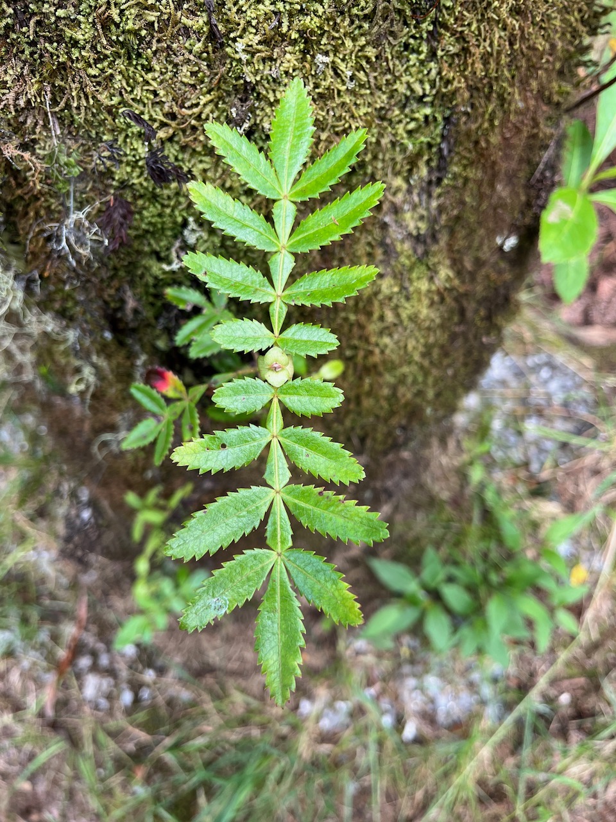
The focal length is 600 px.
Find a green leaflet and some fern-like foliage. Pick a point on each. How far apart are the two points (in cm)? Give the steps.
Green leaflet: at (279, 636), depth ≈ 12.7 cm
Fern-like foliage: at (280, 395), depth ≈ 13.8 cm
Gap in the image plane ≈ 5.1 cm
Depth gap = 13.8 − 12.7 = 1.1 cm
Straight-line distance = √(gap in the image plane² + depth gap²) = √(5.1² + 1.1²) = 5.2 cm
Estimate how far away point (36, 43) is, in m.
0.14
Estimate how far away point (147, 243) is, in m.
0.17
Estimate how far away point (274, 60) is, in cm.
14.2
